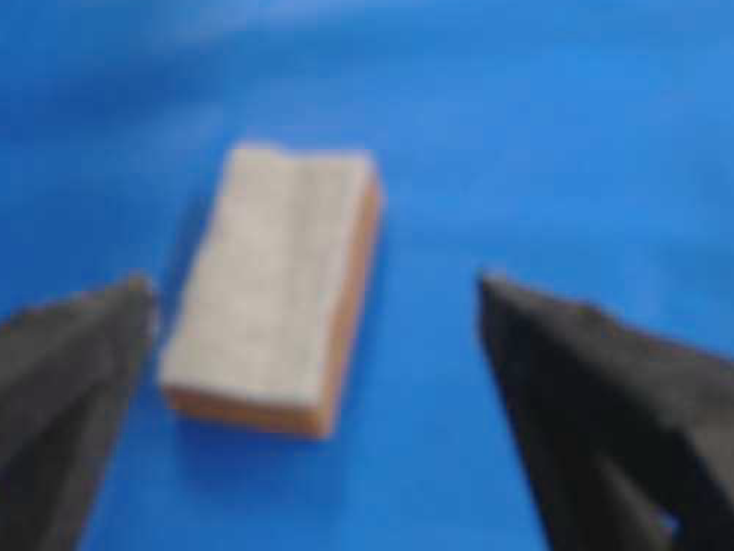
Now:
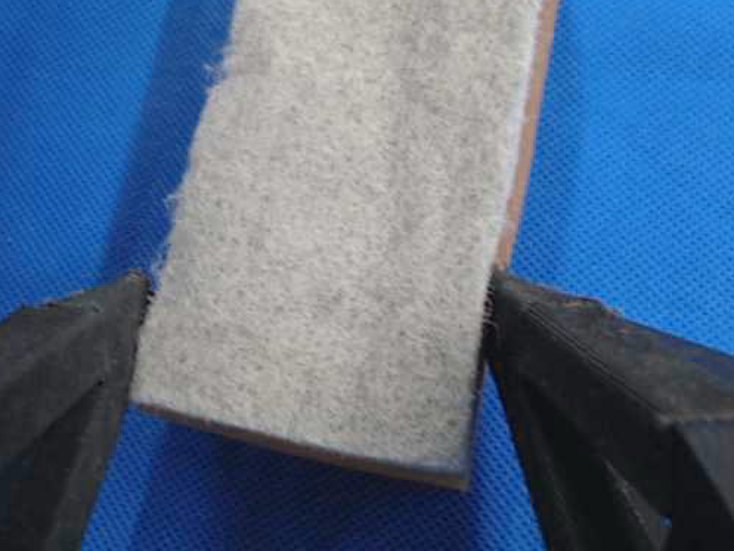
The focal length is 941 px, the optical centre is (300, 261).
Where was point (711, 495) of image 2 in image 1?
on the gripper
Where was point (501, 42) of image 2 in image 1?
[328, 239]
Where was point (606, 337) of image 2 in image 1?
on the gripper
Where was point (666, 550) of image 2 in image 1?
on the gripper
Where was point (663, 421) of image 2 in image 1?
on the gripper
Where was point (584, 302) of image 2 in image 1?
on the gripper
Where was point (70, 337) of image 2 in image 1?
on the gripper
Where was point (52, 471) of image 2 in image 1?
on the gripper
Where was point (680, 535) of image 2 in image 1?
on the gripper
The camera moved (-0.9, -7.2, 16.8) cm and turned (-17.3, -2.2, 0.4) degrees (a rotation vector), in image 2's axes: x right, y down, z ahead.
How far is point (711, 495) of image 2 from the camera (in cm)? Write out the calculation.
Same point in image 1: it moves with the camera, so can't triangulate
Estimated depth ~ 8.7 cm
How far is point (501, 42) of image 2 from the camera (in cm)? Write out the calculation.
Same point in image 1: (328, 239)
Lens distortion: small
Without the rotation = (328, 239) rotated by (17.3, 2.2, -0.4) degrees = (366, -57)
Parallax in x = 366 - 501 = -135 px
Pixels from centre = 366 - 300 = 66 px
Depth = (focal length * move right - pixels from centre * move ahead) / parallax = (941 * (-0.9) - 66 * 16.8) / (-135) = (-846.9 - 1108.8) / (-135) = -1955.7 / (-135) = 14.5 cm
